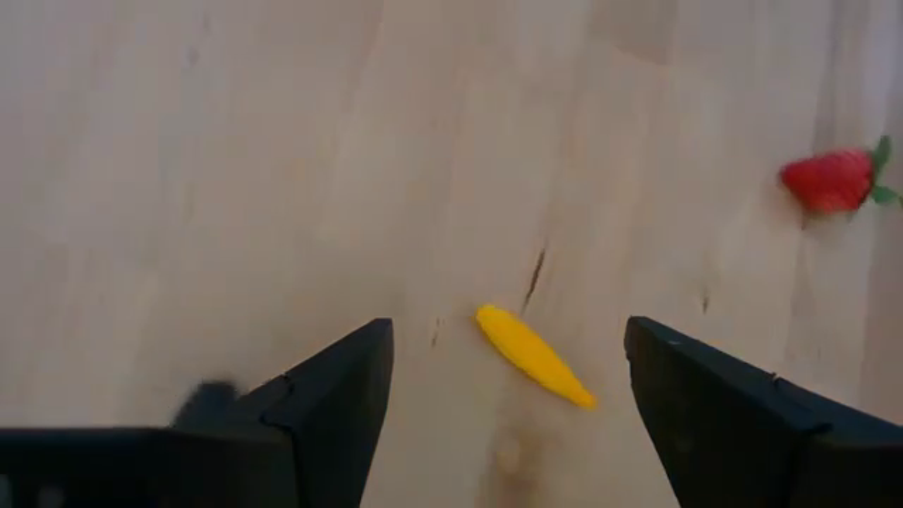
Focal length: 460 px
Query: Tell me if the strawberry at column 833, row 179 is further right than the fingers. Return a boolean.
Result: True
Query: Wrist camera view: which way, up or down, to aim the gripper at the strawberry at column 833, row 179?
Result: I'd say up.
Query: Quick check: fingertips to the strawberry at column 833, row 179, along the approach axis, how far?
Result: Approximately 136 mm.
